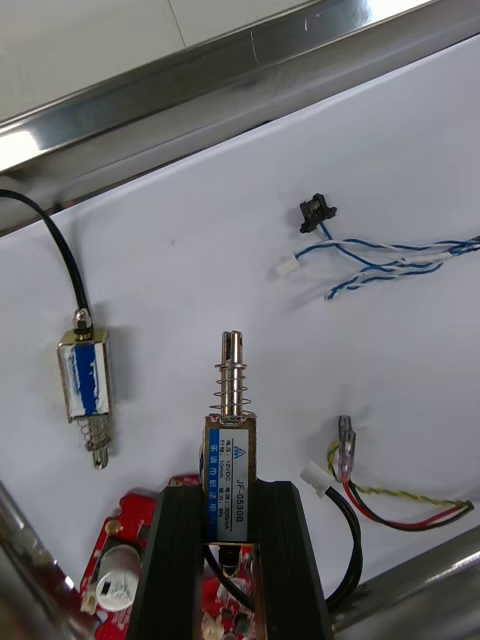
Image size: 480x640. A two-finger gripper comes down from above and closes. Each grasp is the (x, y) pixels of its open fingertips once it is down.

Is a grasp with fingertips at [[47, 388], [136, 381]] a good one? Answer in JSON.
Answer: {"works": true}

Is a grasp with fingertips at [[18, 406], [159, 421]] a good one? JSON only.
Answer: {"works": true}

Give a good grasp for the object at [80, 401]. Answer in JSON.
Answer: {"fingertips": [[39, 393], [145, 385]]}

